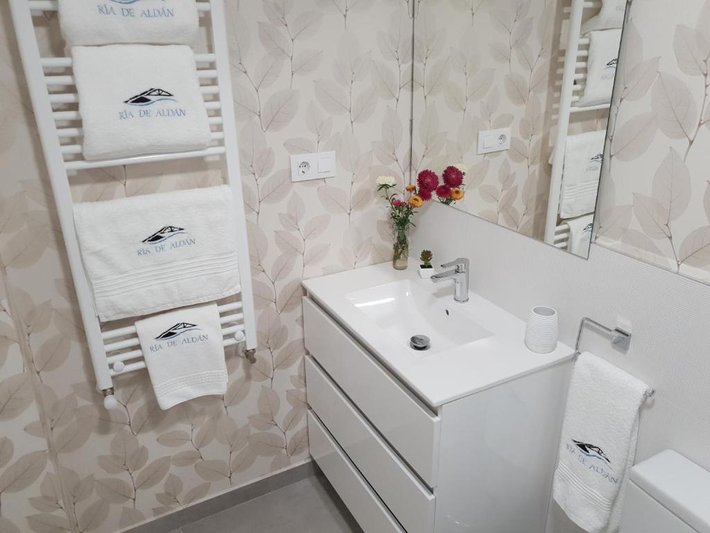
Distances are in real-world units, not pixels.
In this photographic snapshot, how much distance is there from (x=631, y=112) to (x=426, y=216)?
0.86 m

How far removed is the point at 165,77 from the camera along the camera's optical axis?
1405mm

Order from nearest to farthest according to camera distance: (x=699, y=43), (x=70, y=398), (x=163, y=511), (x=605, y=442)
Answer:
1. (x=699, y=43)
2. (x=605, y=442)
3. (x=70, y=398)
4. (x=163, y=511)

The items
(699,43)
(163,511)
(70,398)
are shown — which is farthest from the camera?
(163,511)

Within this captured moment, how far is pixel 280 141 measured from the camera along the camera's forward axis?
1746mm

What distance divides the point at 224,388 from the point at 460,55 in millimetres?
1348

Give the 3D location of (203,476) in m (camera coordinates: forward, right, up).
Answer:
(2.05, -0.58, -0.81)

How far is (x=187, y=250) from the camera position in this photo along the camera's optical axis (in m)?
1.58

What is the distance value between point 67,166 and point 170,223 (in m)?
0.29

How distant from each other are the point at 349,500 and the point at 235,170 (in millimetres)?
1239

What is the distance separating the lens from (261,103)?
1676 millimetres

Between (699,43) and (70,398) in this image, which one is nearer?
(699,43)

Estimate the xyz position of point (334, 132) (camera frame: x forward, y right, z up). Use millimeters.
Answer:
(1824, -70, 459)

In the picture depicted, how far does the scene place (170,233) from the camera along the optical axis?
5.06 ft

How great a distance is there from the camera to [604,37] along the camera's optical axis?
4.19 feet

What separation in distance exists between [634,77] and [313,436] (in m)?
1.68

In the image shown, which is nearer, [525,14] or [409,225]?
[525,14]

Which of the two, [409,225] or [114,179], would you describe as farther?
[409,225]

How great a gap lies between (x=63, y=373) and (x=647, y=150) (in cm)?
176

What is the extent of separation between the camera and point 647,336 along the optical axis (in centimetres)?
128

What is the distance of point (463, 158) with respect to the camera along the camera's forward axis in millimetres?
1796

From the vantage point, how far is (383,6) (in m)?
1.76

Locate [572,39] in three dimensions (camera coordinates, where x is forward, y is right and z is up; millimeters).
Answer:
(1356, 553, 578)
